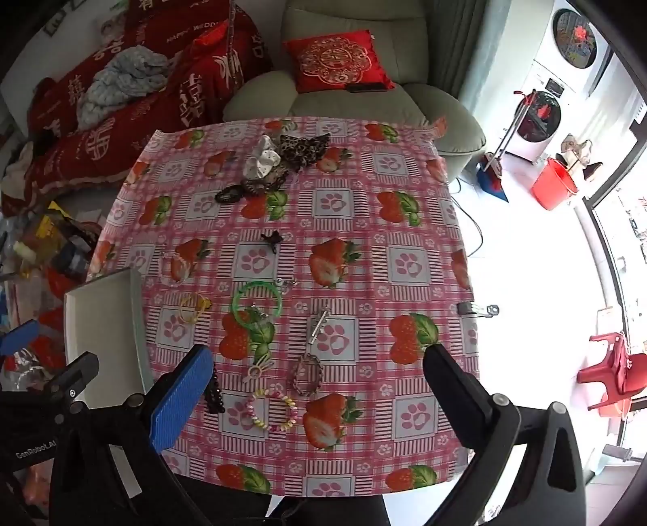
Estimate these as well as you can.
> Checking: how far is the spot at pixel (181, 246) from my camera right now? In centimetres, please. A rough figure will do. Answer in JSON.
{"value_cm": 40}
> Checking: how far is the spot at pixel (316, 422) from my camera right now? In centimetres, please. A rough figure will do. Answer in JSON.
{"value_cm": 31}
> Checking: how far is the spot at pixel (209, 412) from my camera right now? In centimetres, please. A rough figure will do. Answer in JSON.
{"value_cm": 31}
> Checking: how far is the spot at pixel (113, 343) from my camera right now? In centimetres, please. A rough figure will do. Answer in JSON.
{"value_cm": 34}
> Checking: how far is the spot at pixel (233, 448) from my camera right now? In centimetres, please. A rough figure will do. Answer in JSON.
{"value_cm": 30}
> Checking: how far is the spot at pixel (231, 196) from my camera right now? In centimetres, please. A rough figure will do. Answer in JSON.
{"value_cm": 43}
